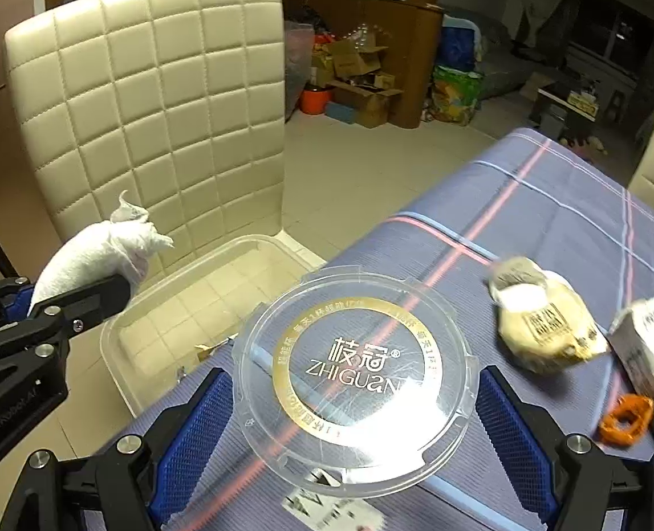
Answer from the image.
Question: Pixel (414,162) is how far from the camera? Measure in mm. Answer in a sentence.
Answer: The estimated depth of pixel (414,162) from the camera is 1885 mm.

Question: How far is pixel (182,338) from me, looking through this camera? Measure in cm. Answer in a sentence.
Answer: The estimated depth of pixel (182,338) from the camera is 52.3 cm.

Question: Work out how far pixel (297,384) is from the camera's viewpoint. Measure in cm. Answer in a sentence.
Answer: In camera coordinates, pixel (297,384) has a depth of 11.1 cm.

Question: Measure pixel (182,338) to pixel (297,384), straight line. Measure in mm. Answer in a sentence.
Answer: The straight-line distance between pixel (182,338) and pixel (297,384) is 475 mm.

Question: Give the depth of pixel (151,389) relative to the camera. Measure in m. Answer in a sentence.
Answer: From where the picture was taken, pixel (151,389) is about 0.449 m away.

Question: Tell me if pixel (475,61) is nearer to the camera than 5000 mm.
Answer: Yes.

